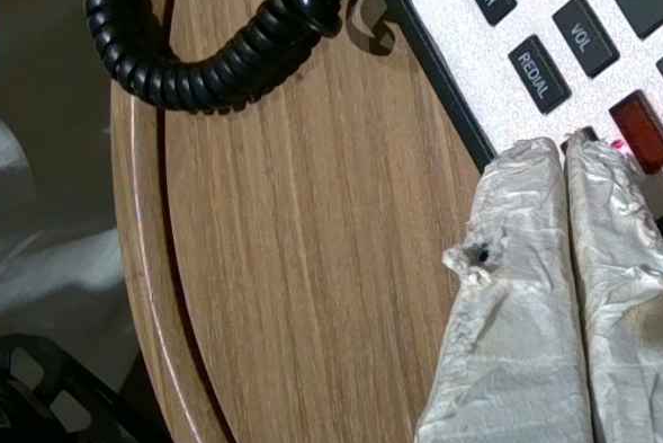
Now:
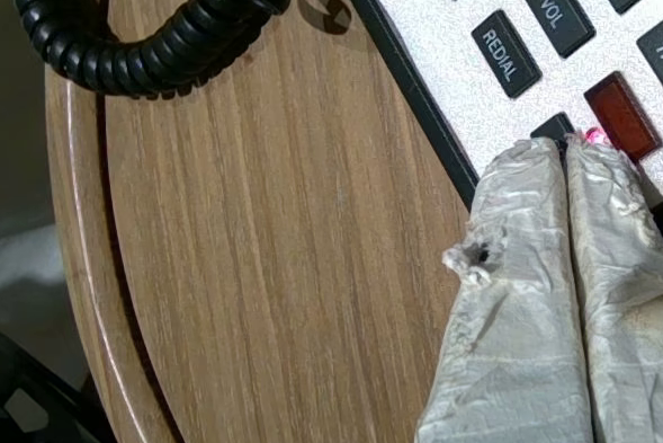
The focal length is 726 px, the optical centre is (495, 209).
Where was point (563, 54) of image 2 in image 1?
[590, 75]
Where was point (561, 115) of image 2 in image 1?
[587, 129]
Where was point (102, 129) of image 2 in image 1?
[162, 140]
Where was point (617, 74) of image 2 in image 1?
[638, 93]
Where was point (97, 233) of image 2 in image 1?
[154, 238]
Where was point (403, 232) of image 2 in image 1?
[440, 237]
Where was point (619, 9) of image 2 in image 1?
[641, 35]
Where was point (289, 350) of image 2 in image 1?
[332, 346]
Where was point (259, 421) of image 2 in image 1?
[302, 413]
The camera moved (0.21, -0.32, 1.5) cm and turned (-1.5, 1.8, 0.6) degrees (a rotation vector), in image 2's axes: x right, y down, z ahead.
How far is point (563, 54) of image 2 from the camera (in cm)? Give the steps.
In image 1: (590, 75)
Lens distortion: small
With the camera's turn undone = (590, 75) rotated by (1.5, -1.8, -0.6) degrees = (566, 55)
Disparity in x = 566 - 563 = 3 px, too small to triangulate
Depth by eye ~ 12.5 cm
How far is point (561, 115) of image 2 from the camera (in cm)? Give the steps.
In image 1: (587, 129)
Lens distortion: small
With the camera's turn undone = (587, 129) rotated by (1.5, -1.8, -0.6) degrees = (563, 109)
Disparity in y = 109 - 115 = -6 px, too small to triangulate
Depth by eye ~ 12.7 cm
